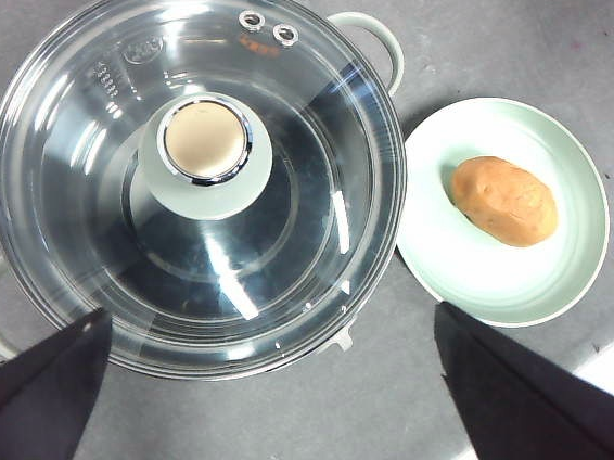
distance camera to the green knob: 0.237 m
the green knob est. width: 0.070 m
